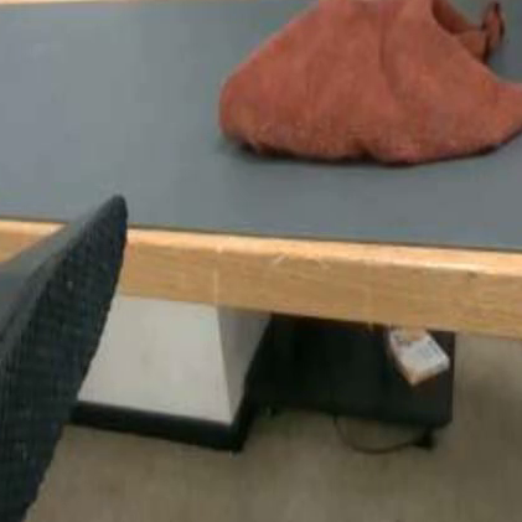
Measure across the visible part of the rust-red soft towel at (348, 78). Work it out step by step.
True span: about 13.2 cm
Opposite edges: (225, 85), (490, 70)
Span in the image = sqrt((490 - 225)^2 + (85 - 70)^2) = 265 px
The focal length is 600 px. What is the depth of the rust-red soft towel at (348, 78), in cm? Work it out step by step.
Depth = focal length * true span / span in the image = 600 * 13.2 / 265 = 29.9 cm
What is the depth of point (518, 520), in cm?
104.6
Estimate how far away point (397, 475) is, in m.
1.137
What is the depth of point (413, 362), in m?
1.183
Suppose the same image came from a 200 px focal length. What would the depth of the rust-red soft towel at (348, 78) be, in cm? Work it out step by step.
Depth = focal length * true span / span in the image = 200 * 13.2 / 265 = 10.0 cm
